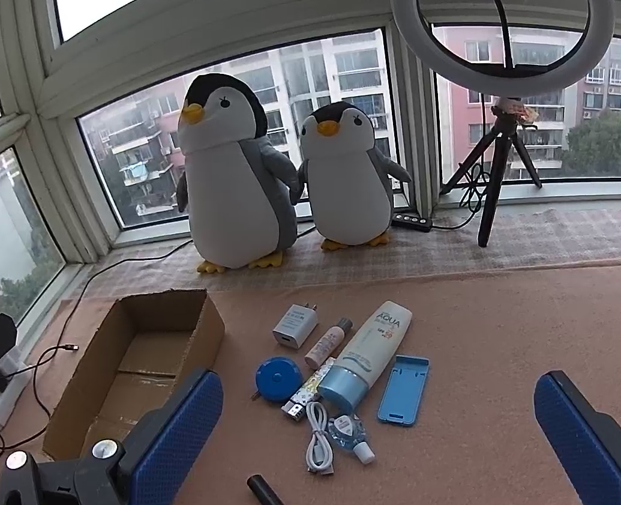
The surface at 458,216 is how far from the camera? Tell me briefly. Close to 57.6 centimetres.
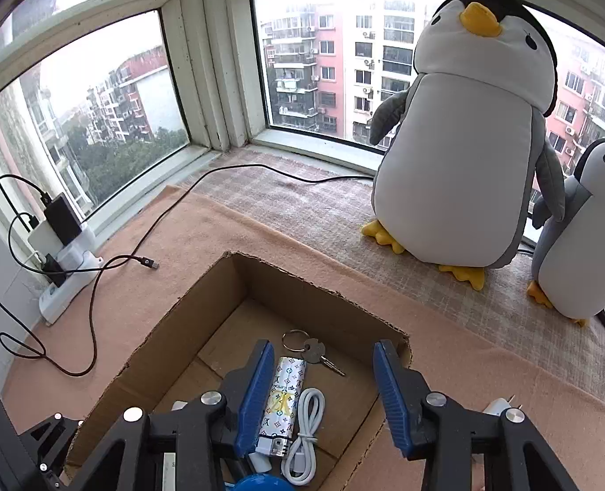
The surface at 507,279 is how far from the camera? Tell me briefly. Close to 25.3 centimetres.
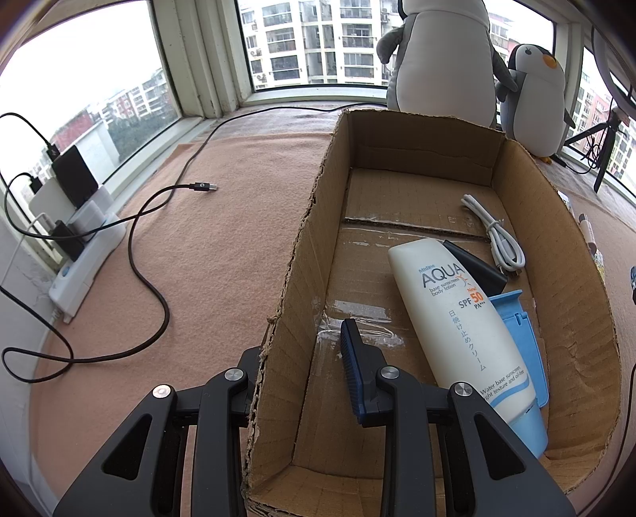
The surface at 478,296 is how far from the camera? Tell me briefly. Close to 10.1 centimetres.
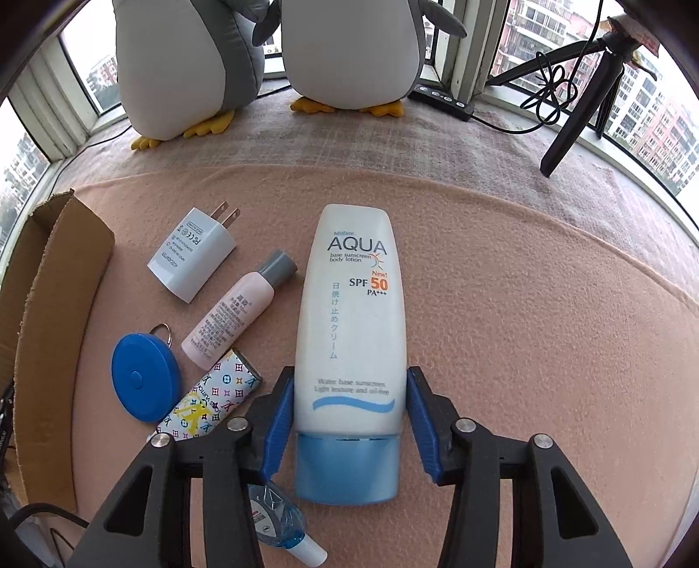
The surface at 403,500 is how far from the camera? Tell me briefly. Close to 10.4 centimetres.
